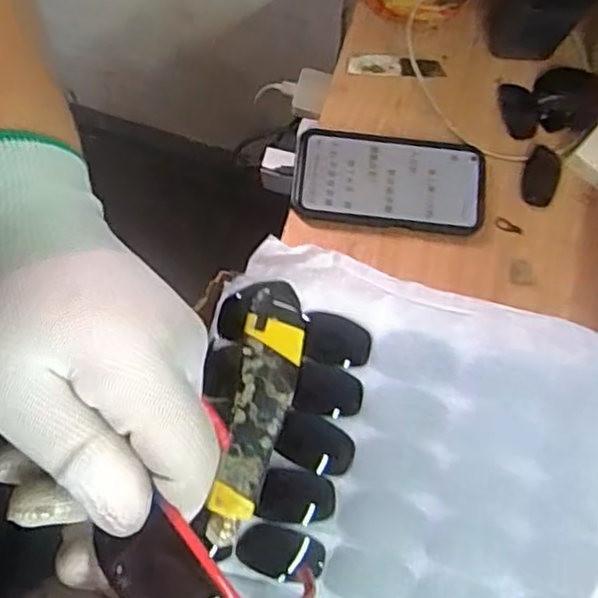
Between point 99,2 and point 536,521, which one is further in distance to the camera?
point 99,2

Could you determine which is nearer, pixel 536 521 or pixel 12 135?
pixel 12 135

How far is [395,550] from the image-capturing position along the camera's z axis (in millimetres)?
432

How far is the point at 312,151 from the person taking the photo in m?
0.581

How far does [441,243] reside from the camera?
1.938 feet

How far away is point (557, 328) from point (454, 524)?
0.468 feet

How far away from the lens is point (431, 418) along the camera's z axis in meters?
0.450

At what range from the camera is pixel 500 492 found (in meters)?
0.443

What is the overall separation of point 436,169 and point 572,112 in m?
0.163

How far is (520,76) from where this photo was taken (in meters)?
0.633

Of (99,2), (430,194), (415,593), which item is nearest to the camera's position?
(415,593)

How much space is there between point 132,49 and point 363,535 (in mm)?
804

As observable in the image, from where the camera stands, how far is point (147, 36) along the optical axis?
932mm

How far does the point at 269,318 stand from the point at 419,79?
31.5cm

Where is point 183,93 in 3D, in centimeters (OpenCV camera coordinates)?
(-17.8, -31.7, 99.7)

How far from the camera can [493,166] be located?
23.98 inches

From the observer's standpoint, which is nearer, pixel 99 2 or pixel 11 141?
pixel 11 141

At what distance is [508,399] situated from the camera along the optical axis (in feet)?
1.463

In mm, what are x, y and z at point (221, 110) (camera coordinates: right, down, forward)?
(-119, -286, 986)

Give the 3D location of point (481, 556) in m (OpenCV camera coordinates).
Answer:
(0.114, 0.163, 0.433)

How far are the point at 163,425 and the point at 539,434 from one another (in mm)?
317

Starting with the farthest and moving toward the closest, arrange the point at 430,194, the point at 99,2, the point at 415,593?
the point at 99,2 → the point at 430,194 → the point at 415,593

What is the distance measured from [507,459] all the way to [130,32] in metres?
0.792
